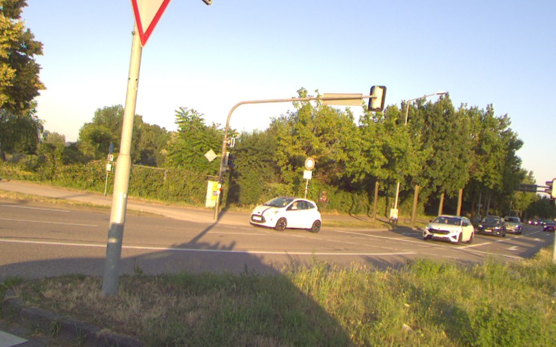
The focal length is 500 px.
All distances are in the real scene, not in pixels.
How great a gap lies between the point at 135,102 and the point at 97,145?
69.7 metres

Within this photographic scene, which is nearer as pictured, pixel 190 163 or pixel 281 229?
pixel 281 229

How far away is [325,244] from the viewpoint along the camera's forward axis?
17480mm

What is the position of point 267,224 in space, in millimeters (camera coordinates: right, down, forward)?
(-473, 2104, 21365)

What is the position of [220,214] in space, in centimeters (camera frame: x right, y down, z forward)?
(-305, 208, 2624)

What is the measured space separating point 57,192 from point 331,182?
2427cm

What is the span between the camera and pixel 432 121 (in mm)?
41813

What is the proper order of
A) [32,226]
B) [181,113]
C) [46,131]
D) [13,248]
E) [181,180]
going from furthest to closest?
1. [46,131]
2. [181,113]
3. [181,180]
4. [32,226]
5. [13,248]

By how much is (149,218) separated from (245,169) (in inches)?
559

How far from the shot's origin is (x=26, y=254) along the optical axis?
7971 mm

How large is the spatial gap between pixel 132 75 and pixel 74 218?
11645mm

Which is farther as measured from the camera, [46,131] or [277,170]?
[46,131]

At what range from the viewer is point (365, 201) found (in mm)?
48158

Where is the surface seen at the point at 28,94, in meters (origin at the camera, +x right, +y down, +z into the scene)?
(-11.37, -3.48, 22.33)

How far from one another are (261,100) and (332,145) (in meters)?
13.1

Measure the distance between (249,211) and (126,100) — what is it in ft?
83.5

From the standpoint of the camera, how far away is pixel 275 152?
110 feet

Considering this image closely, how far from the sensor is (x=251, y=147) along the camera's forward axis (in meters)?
32.8

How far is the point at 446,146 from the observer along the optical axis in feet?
137

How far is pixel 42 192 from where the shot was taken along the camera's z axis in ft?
77.6

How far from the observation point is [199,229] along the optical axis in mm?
17306

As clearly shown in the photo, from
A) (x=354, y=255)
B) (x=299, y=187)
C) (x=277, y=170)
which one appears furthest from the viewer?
(x=277, y=170)

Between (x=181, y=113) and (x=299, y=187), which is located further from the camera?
(x=299, y=187)
